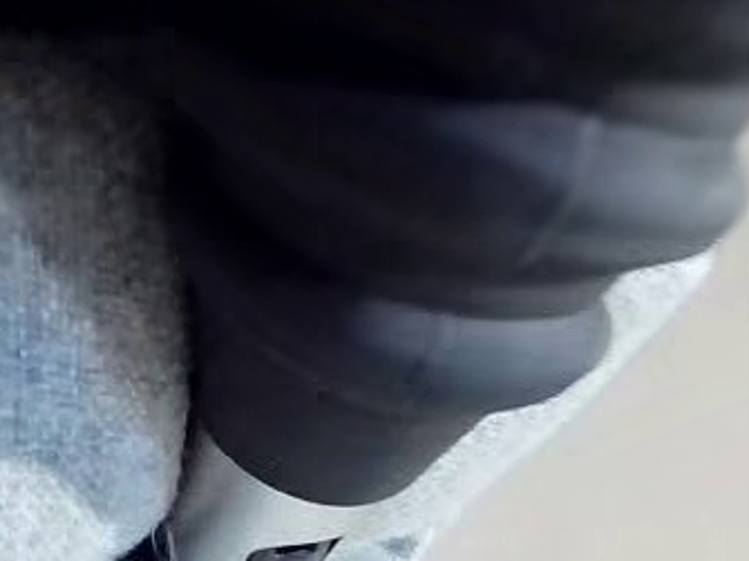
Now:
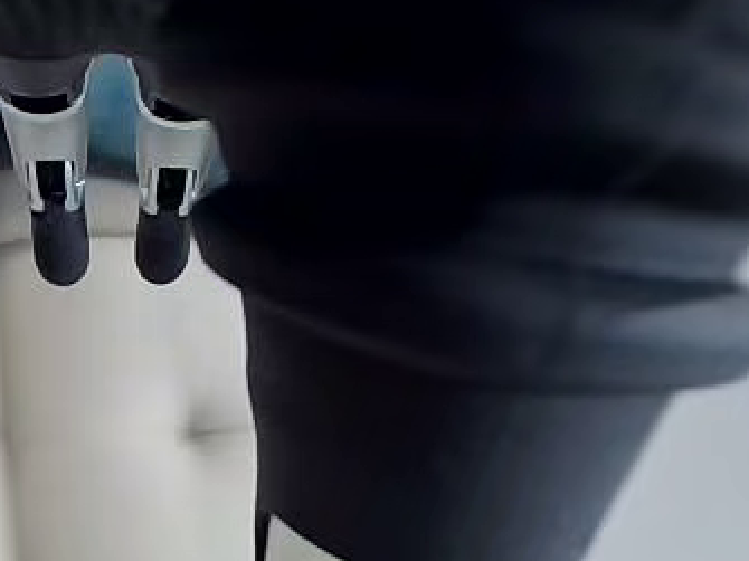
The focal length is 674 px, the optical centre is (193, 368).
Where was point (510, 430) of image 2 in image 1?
on the gripper
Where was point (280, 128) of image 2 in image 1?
on the gripper
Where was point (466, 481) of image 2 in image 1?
on the gripper
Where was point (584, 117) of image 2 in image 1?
on the gripper
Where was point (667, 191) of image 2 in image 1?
on the gripper
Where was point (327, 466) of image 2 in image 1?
on the gripper
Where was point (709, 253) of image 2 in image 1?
on the gripper
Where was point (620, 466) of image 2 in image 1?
on the gripper
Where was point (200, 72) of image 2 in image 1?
on the gripper
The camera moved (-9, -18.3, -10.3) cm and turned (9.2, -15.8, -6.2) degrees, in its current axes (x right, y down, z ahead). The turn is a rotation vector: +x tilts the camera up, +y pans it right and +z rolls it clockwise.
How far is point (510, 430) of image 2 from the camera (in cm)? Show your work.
In image 1: it moves with the camera, so can't triangulate
Depth by eye ≈ 6.1 cm
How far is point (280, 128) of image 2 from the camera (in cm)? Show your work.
In image 1: it moves with the camera, so can't triangulate
Depth by eye ≈ 5.8 cm
